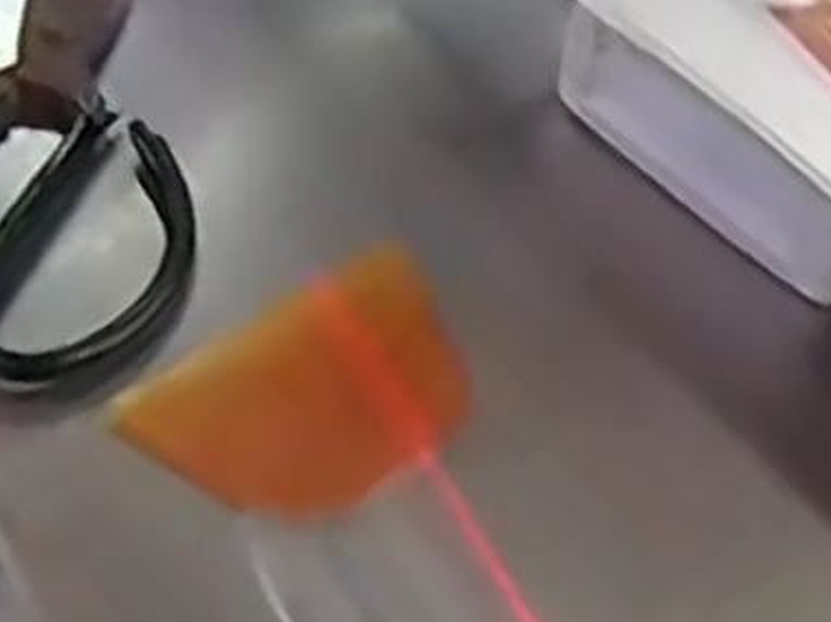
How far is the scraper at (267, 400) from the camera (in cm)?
39.3
